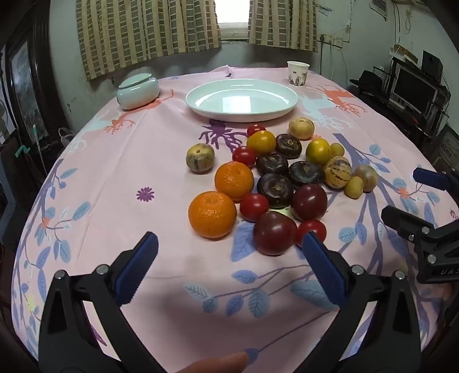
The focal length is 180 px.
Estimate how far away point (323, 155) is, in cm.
21.3
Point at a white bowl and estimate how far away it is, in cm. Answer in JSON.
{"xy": [139, 89], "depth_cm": 39.7}
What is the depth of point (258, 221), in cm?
15.2
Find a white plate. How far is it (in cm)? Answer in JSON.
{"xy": [228, 100], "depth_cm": 39.2}
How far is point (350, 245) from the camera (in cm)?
14.8
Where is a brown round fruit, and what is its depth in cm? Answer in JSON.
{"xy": [364, 171], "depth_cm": 19.0}
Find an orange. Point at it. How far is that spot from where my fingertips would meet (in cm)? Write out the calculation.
Where the fingertips would meet: pixel (229, 228), depth ≈ 13.1 cm
Orange: pixel (212, 213), depth ≈ 15.3 cm
Ahead = object depth − fingertip depth = 15.3 − 13.1 = 2.2 cm
Right of the fingertips ≈ -1.5 cm
Down from the fingertips ≈ -0.8 cm
Total distance = √(ahead² + right² + down²) = √(2.2² + (-1.5)² + (-0.8)²) = 2.8 cm
